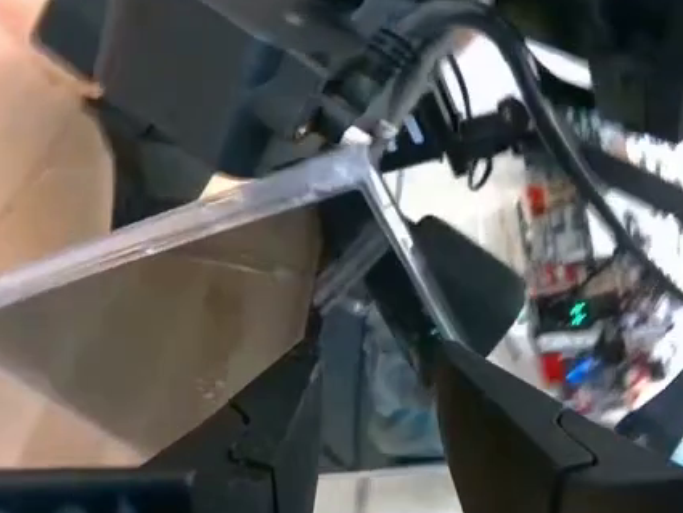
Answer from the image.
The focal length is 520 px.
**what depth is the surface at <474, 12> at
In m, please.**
About 0.149 meters.

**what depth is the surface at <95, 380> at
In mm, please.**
About 191 millimeters.

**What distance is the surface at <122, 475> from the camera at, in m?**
About 0.036 meters.

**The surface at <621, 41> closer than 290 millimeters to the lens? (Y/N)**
Y.

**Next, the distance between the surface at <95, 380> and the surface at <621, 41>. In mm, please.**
About 199 millimeters.

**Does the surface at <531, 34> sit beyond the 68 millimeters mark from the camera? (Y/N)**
Y.

